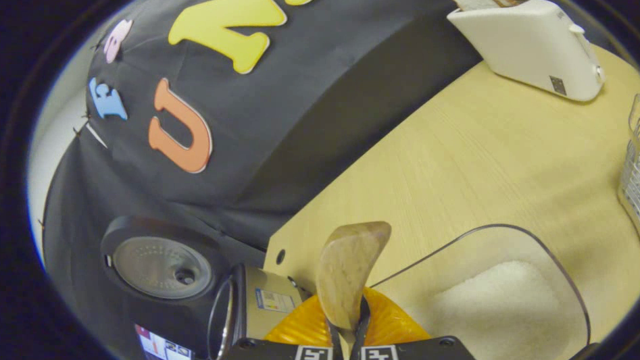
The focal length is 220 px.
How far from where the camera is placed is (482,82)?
0.981 ft

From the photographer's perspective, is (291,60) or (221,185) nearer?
(291,60)

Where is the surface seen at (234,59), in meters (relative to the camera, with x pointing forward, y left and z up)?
(0.381, 0.200, 0.303)

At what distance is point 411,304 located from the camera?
0.202 m

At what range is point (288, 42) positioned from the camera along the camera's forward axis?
342 mm

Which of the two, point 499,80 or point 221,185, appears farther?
point 221,185

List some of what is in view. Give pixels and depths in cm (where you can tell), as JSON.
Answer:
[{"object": "wooden spoon", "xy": [347, 269]}, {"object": "rice", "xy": [496, 310], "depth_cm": 10.8}]

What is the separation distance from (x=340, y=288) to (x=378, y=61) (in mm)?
419

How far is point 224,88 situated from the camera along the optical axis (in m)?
0.437

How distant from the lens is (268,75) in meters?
0.405

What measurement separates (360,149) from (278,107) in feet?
0.762

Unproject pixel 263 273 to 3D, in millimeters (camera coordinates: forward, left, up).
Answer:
(298, 93, -162)

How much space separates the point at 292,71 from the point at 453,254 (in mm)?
454

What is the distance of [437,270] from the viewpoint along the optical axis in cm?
20.6

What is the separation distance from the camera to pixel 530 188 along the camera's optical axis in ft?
0.492

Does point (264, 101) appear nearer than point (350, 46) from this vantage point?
No

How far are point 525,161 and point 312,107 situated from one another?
1.349 feet

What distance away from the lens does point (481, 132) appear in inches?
10.12
